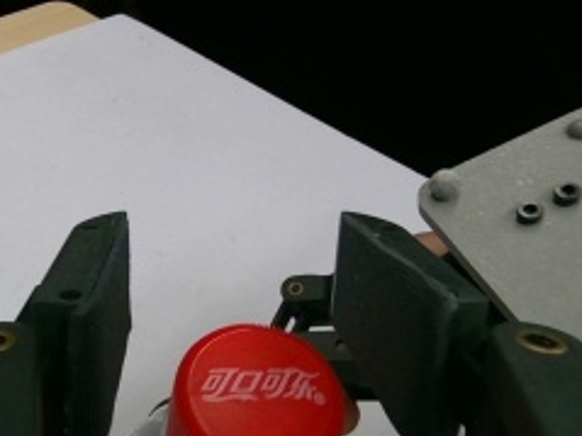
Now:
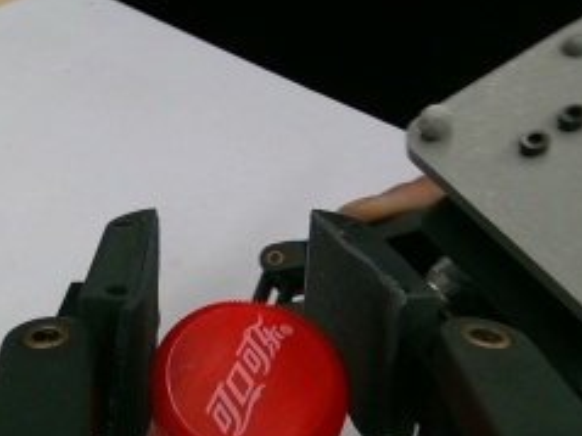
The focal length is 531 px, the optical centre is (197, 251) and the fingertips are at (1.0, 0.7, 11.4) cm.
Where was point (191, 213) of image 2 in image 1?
[218, 243]
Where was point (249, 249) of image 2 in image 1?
[272, 279]
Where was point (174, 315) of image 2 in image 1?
[197, 334]
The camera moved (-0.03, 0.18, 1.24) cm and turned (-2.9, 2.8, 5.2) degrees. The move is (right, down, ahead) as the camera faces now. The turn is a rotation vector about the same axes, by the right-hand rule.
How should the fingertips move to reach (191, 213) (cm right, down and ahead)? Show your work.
Same point in image 1: (218, 243)
Lens distortion: small
With the camera's turn undone = (218, 243) rotated by (2.9, -2.8, -5.2) degrees = (190, 215)
Disparity in y = 215 - 213 = 2 px, too small to triangulate
Depth by eye: about 37.5 cm
Right of the camera = (x - centre x) * depth / focal length = (191 - 197) * 37.5 / 531 = -0.4 cm
Down from the camera = (y - centre y) * depth / focal length = (213 - 251) * 37.5 / 531 = -2.7 cm
From the fingertips = (right, down, depth) - fingertips = (-0.4, -2.7, 37.5) - (1.0, 0.7, 11.4) = (-1.4, -3.4, 26.1) cm
Between the fingers? no
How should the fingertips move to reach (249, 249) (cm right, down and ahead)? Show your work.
Same point in image 1: (272, 279)
Lens distortion: small
With the camera's turn undone = (272, 279) rotated by (2.9, -2.8, -5.2) degrees = (247, 246)
Disparity in y = 246 - 249 = -3 px, too small to triangulate
Depth by eye: about 36.2 cm
Right of the camera = (x - centre x) * depth / focal length = (249 - 197) * 36.2 / 531 = 3.5 cm
Down from the camera = (y - centre y) * depth / focal length = (249 - 251) * 36.2 / 531 = -0.1 cm
From the fingertips = (right, down, depth) - fingertips = (3.5, -0.1, 36.2) - (1.0, 0.7, 11.4) = (2.5, -0.8, 24.8) cm
Between the fingers? no
